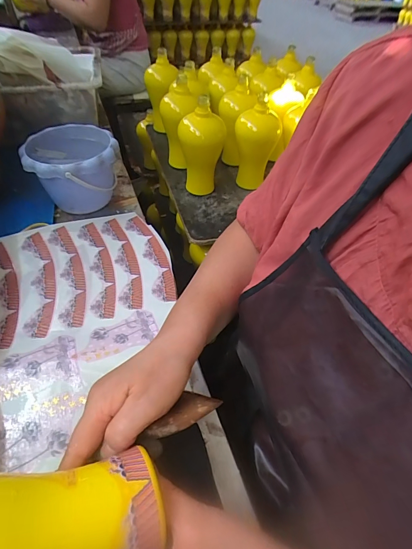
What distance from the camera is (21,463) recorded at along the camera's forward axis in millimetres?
333

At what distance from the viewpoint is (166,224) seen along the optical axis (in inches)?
45.66

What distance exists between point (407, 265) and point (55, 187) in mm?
529

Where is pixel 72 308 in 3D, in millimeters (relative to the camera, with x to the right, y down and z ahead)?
(-189, 48, 462)

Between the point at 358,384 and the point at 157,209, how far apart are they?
43.95 inches

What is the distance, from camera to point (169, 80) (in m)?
0.912

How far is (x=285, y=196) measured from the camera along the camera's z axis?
286 mm

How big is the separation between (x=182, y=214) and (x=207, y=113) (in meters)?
0.212

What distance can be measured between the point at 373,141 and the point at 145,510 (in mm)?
281

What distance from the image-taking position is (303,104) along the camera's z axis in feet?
2.460

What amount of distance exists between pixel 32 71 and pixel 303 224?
2.281 ft

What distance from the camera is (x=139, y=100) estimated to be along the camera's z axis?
2.019 meters

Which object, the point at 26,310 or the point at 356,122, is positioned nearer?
the point at 356,122

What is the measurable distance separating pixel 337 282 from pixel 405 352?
0.058 meters

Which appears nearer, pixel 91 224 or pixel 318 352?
pixel 318 352

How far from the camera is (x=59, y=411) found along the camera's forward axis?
361mm

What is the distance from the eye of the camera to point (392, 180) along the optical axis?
209 millimetres

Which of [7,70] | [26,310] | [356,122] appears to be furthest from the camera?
[7,70]

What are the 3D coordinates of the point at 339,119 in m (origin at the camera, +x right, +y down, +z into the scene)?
(0.095, -0.110, 0.232)

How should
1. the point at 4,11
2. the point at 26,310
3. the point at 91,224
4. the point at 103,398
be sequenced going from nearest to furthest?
the point at 103,398, the point at 26,310, the point at 91,224, the point at 4,11

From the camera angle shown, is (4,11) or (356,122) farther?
(4,11)

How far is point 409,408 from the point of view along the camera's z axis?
0.189m

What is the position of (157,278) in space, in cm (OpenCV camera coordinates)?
(-7.5, 0.5, 50.5)
